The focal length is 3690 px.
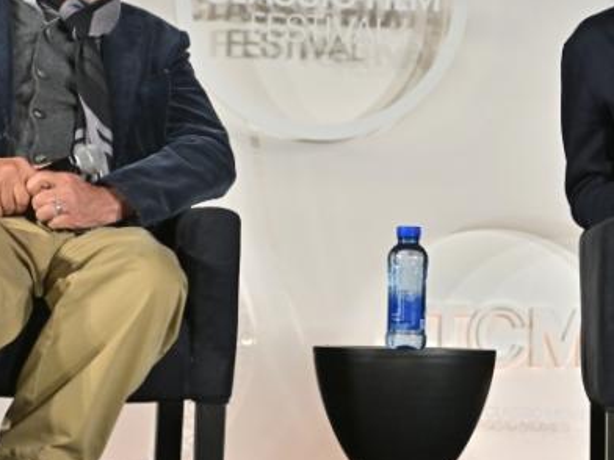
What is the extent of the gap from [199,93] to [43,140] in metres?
0.44

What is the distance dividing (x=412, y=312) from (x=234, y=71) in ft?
7.77

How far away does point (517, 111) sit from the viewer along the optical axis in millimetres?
8897

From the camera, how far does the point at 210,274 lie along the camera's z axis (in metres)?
5.77

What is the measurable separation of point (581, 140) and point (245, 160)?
7.93ft

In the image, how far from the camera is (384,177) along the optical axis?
8.92 metres

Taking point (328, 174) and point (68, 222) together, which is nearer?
point (68, 222)

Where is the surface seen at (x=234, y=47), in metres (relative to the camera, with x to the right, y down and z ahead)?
(-0.18, -0.44, 8.95)

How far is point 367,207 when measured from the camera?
8.91m

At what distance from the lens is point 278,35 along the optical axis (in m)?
8.94

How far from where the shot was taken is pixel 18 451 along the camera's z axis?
533cm

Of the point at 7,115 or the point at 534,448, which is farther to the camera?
the point at 534,448

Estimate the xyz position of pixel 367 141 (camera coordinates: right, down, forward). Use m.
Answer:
(0.15, -0.21, 8.93)

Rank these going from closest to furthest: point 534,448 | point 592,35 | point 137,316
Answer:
point 137,316
point 592,35
point 534,448

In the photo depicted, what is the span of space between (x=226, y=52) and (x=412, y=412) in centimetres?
317

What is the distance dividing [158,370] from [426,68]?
335cm

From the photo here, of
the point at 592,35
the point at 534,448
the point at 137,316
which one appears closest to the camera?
the point at 137,316

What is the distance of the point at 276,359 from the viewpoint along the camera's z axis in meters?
8.90

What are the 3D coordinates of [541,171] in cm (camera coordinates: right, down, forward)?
(56, -14, 887)

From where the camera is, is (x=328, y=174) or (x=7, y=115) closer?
(x=7, y=115)

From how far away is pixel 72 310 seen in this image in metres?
5.46

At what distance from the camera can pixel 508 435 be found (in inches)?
345

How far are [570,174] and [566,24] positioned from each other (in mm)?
2276
